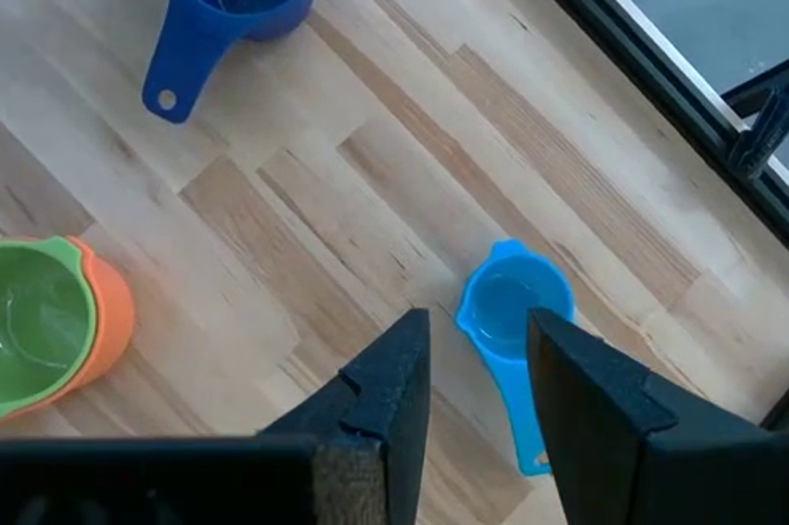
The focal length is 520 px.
Which side of the light blue cup at pixel x=518, y=284, left or right from the camera's view, is farther from the green measuring cup at pixel x=7, y=313 for a hand to reach in? Right.
If the light blue cup at pixel x=518, y=284 drifted to the right in the image, would it gain clearance from the green measuring cup at pixel x=7, y=313? Yes.
